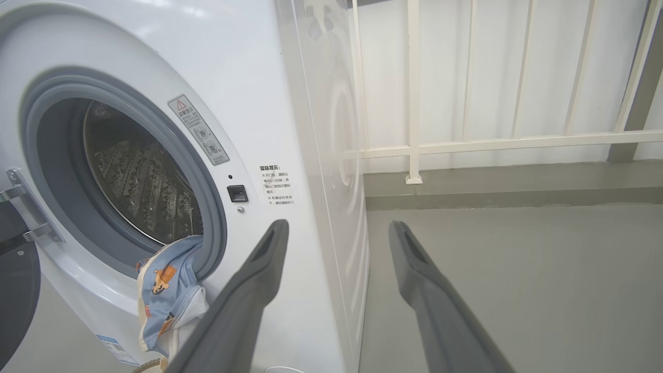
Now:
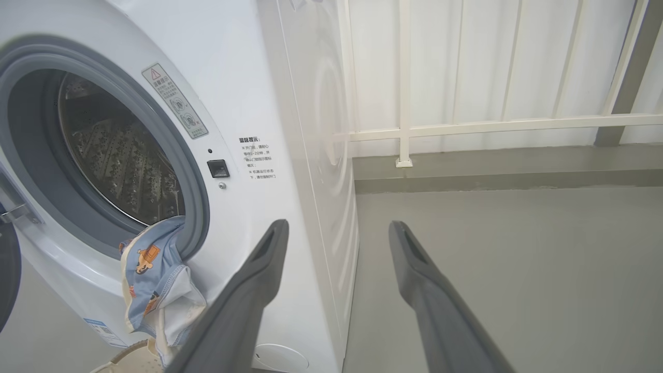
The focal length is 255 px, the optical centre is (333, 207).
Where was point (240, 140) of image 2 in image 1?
[261, 168]
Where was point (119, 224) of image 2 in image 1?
[137, 243]
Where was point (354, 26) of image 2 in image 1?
[364, 48]
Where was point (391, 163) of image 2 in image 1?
[401, 180]
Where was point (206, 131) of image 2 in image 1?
[227, 159]
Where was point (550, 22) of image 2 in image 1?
[558, 41]
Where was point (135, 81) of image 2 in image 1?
[161, 111]
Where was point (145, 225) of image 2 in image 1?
[162, 244]
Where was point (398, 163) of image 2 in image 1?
[407, 180]
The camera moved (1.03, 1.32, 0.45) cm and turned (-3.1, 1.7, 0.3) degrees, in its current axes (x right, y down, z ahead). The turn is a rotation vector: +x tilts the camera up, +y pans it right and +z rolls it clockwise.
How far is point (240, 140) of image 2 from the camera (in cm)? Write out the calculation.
Same point in image 1: (261, 168)
Lens distortion: small
With the camera's turn undone = (261, 168) rotated by (3.1, -1.7, -0.3) degrees = (252, 154)
Disparity in y = 154 − 140 = 14 px
Pixels from centre = 154 − 207 = -53 px
Depth = (focal length × move down − pixels from centre × move ahead) ÷ disparity = (255 × 1.32 − (-53) × 0.45) ÷ 14 = (336.6 − (-23.85)) ÷ 14 = 360.45 ÷ 14 = 25.7 cm
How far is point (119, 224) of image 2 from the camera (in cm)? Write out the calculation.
Same point in image 1: (137, 243)
Lens distortion: small
With the camera's turn undone = (137, 243) rotated by (3.1, -1.7, -0.3) degrees = (126, 231)
Disparity in x = 126 − 119 = 7 px, too small to triangulate
Depth ≈ 48.7 cm
